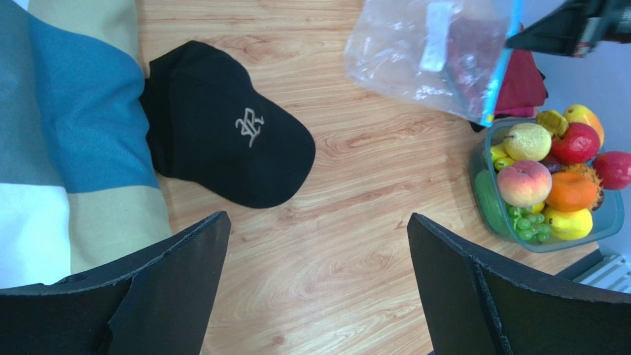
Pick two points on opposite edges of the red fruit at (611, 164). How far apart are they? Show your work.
Actual size ≈ 7.8 cm
Edge pixels: (611, 151), (611, 189)
Size in the image = 189 − 151 = 38 px
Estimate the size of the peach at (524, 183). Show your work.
Actual size ≈ 7.8 cm
Edge pixels: (519, 161), (530, 206)
Size in the image = √((530 − 519)² + (206 − 161)²) = 46 px
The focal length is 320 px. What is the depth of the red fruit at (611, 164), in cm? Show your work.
Distance = focal length × actual size / size in the image = 320 × 7.8 / 38 = 65.7 cm
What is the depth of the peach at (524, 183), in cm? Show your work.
Distance = focal length × actual size / size in the image = 320 × 7.8 / 46 = 54.3 cm
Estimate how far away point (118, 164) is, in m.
0.305
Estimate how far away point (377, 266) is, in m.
0.509
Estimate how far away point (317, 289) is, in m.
0.463
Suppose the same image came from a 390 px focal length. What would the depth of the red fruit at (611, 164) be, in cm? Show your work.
Distance = focal length × actual size / size in the image = 390 × 7.8 / 38 = 80.1 cm
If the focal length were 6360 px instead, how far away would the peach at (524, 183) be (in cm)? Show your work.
Distance = focal length × actual size / size in the image = 6360 × 7.8 / 46 = 1078.4 cm
